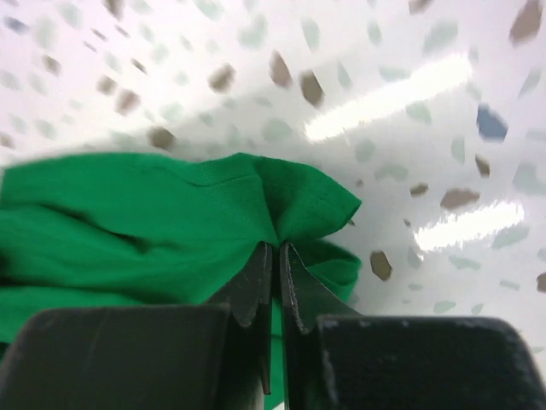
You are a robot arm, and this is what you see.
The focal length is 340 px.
From where the camera is, is the green t-shirt near (128, 222) the more distant one compared to pixel (404, 179)? Return a boolean.
true
how much behind pixel (273, 184) is pixel (194, 278)
Answer in metres.
0.077 m
Along the viewing direction, how far away is pixel (270, 219) (metres)?
0.149 m
